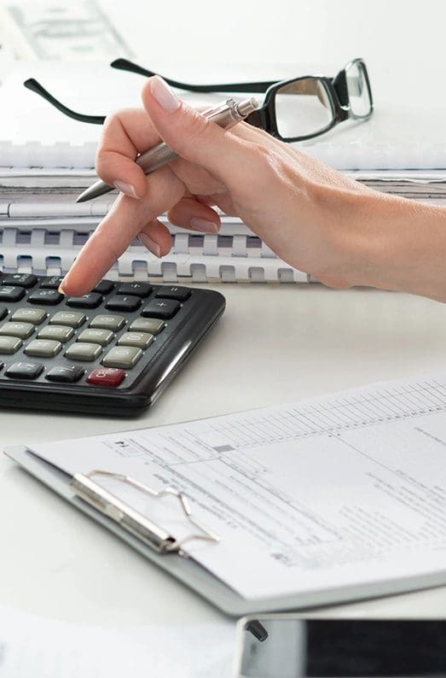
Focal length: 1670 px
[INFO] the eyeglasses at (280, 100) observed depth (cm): 99.4
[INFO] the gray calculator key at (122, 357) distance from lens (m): 0.701
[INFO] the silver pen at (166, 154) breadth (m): 0.009
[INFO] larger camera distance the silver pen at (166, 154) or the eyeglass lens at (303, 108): eyeglass lens
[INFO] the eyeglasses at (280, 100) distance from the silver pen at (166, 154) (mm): 256
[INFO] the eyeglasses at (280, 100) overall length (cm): 19.7
